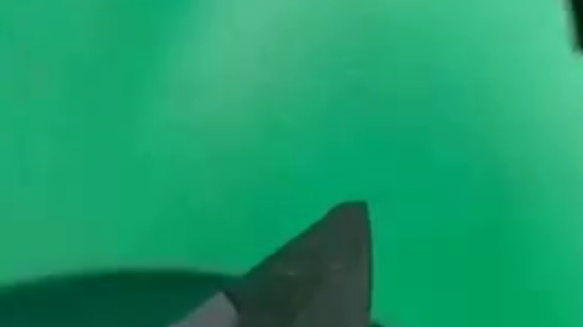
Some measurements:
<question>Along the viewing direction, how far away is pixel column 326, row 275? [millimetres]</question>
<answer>80 mm.</answer>
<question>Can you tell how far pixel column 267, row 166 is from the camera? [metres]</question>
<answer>0.278 m.</answer>
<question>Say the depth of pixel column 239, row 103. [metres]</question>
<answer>0.289 m.</answer>
